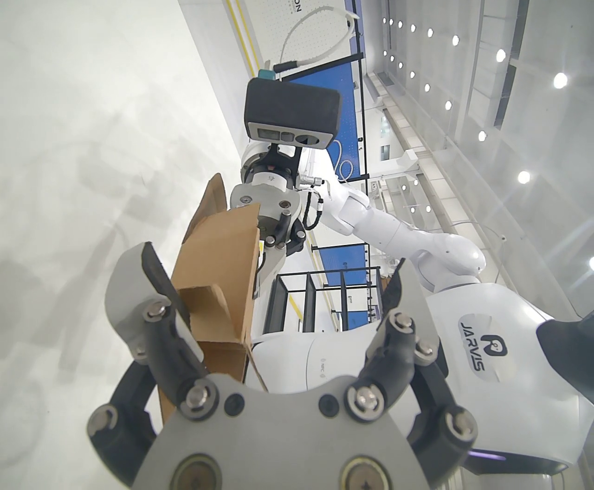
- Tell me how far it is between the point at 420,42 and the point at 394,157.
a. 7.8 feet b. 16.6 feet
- a
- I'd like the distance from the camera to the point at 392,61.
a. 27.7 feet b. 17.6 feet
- b
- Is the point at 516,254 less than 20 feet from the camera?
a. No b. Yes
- b
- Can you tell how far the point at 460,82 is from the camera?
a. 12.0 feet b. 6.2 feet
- a
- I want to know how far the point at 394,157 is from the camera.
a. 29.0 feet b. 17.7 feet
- b
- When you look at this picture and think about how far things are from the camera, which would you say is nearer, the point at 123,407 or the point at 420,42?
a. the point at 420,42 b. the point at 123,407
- b
